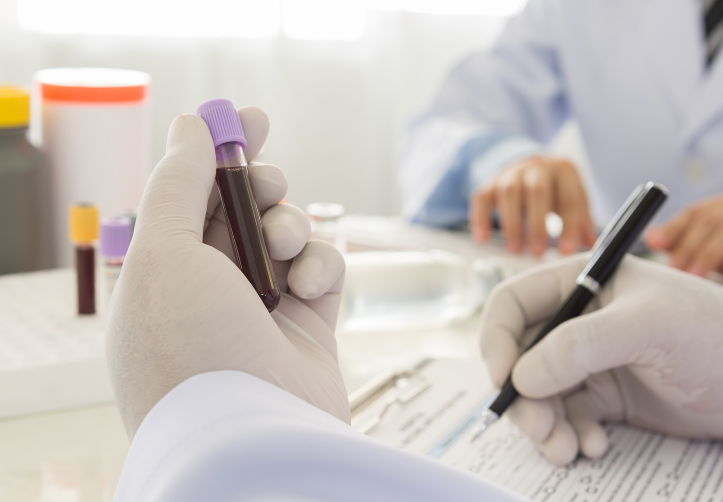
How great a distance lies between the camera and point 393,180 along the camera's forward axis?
1.83m

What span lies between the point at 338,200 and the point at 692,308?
140 cm

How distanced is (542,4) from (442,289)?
2.57ft

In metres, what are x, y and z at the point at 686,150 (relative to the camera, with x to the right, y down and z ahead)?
(0.50, -0.15, 1.09)

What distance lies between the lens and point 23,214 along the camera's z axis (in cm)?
68

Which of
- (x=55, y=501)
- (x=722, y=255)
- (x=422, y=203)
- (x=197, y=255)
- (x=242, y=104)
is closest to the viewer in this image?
(x=197, y=255)

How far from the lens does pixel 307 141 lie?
5.62ft

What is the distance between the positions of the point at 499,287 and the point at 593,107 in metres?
0.84

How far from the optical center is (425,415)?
0.45 m

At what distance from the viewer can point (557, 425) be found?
41 centimetres

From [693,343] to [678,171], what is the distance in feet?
2.54

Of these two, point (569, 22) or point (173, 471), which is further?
point (569, 22)

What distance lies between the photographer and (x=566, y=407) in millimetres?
445

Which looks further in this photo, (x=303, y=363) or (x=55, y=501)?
(x=55, y=501)

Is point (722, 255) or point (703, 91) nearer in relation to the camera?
point (722, 255)

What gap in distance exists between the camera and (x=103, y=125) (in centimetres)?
71

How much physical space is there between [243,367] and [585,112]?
109cm

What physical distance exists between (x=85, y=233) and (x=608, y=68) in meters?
0.91

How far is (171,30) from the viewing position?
1.46 metres

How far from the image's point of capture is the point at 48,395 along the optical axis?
18.5 inches

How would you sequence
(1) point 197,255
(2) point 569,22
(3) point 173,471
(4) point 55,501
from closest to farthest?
1. (3) point 173,471
2. (1) point 197,255
3. (4) point 55,501
4. (2) point 569,22

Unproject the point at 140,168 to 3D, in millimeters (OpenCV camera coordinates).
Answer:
(-229, -85, 730)

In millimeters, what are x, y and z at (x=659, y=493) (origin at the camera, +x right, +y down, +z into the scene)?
(157, 128, 369)
